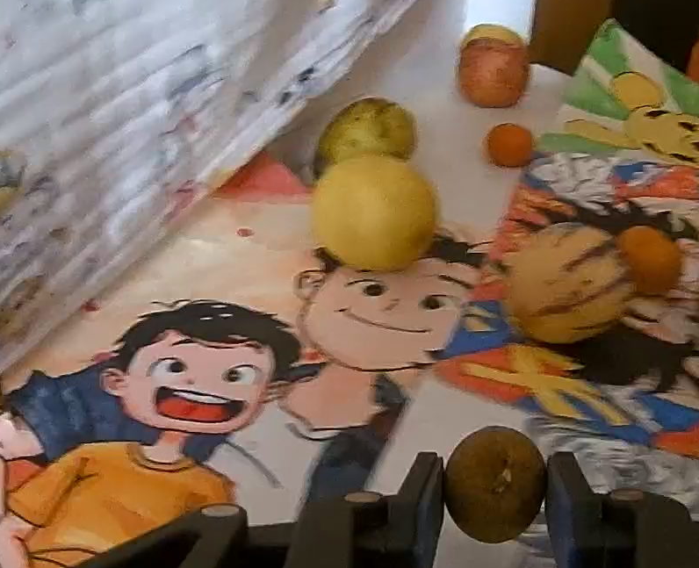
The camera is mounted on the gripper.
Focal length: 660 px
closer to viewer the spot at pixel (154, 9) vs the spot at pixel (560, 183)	The spot at pixel (154, 9).
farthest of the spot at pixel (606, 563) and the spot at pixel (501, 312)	The spot at pixel (501, 312).
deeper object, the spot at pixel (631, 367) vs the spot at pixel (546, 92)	The spot at pixel (546, 92).
